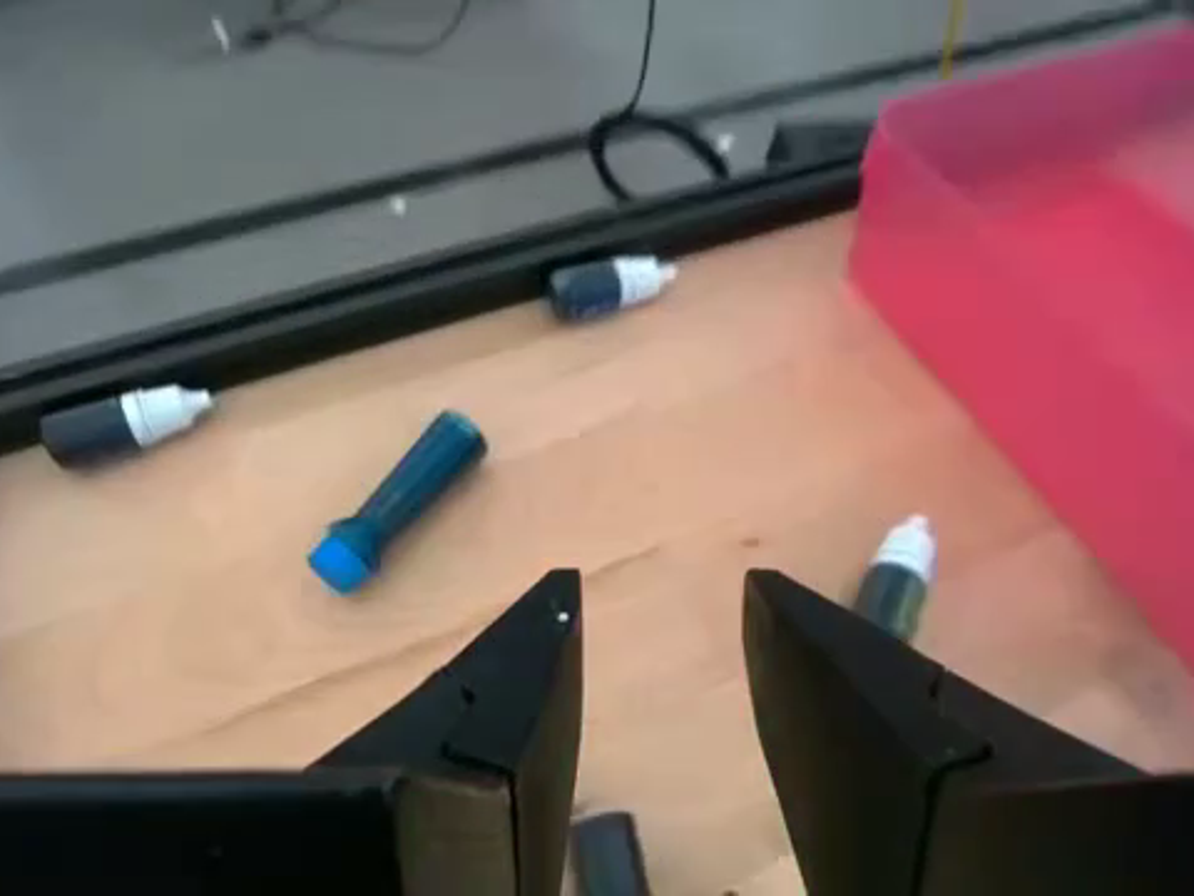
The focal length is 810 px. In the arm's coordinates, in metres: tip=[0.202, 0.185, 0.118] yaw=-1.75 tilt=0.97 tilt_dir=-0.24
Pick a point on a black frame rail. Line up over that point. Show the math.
Black frame rail: pixel (282, 314)
Going straight down, the gripper lands at: (580, 809)
Gap right in the image ≈ -0.109 m
Gap up in the image ≈ 0.159 m
Image right, in the arm's axes = (cos(yaw), sin(yaw)) = (cos(-1.75), sin(-1.75)) = (-0.178, -0.984)
Image up, in the arm's axes = (-sin(yaw), cos(yaw)) = (0.984, -0.178)
Move = gap right × image right + gap up × image up = -0.109 × (-0.178, -0.984) + 0.159 × (0.984, -0.178) = (0.176, 0.079) m
Goal = tip + move = (0.202, 0.185) + (0.176, 0.079) = (0.378, 0.264) m
Length of the move = √(0.176² + 0.079²) = 0.193 m
Lined up before the move (within 0.02 m)? 0.193 ≥ 0.02, so no
